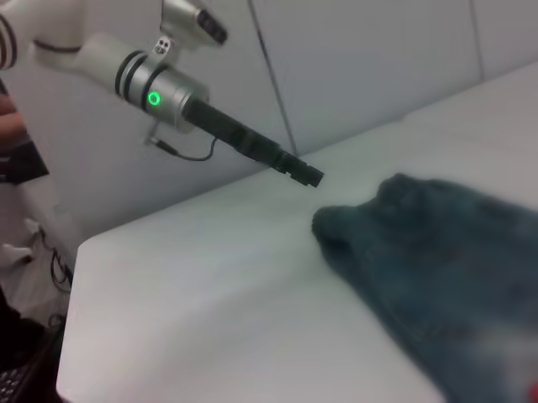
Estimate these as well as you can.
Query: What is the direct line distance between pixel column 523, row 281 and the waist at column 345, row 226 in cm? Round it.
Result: 18cm
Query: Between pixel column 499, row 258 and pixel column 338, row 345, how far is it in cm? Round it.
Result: 16cm
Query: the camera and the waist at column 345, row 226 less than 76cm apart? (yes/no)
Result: yes
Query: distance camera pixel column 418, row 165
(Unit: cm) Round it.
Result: 69cm
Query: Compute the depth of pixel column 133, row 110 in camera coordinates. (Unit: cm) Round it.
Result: 79cm
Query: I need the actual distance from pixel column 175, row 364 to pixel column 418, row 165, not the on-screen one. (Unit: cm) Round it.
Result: 42cm
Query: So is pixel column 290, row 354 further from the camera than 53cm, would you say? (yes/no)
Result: no
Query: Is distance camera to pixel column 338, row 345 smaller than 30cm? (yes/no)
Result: no
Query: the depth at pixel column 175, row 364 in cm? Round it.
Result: 45cm
